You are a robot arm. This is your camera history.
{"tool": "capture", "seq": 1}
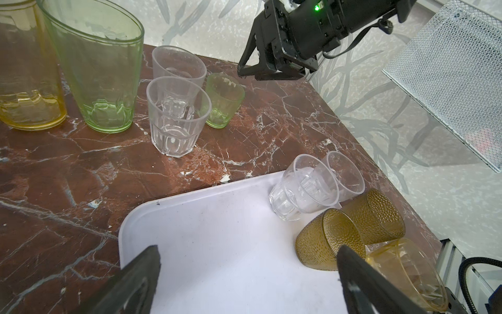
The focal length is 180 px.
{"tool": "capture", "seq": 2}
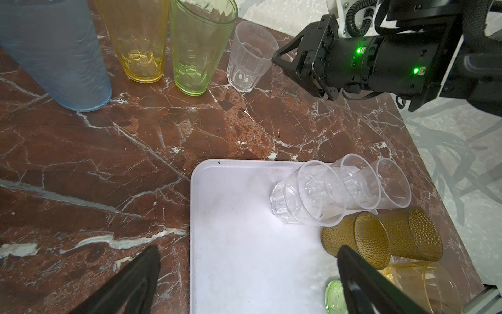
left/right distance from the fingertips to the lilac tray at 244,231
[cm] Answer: 0.6 centimetres left.
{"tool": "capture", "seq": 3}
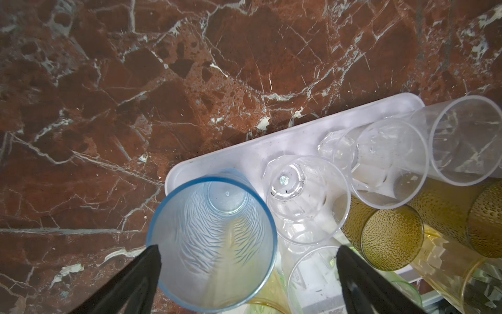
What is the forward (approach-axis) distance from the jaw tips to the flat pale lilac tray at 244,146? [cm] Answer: 16.4 centimetres.
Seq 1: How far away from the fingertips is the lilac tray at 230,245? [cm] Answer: 16.9 centimetres.
